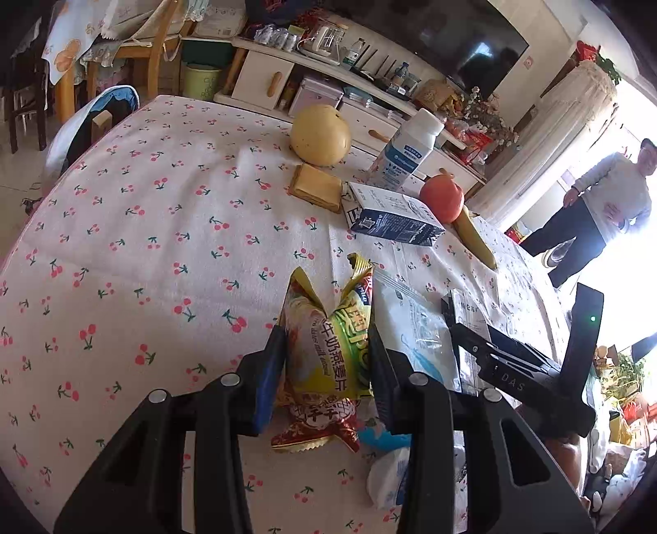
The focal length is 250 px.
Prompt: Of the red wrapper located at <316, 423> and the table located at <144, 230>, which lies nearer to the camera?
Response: The red wrapper

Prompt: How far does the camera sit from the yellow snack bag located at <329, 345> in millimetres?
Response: Roughly 100 mm

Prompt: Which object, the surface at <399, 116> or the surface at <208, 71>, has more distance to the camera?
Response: The surface at <399, 116>

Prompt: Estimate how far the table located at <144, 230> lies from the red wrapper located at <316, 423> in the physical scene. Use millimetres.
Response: Roughly 181 mm

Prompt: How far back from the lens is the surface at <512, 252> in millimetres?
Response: Roughly 517 mm

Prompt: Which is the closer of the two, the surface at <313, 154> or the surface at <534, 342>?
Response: The surface at <313, 154>

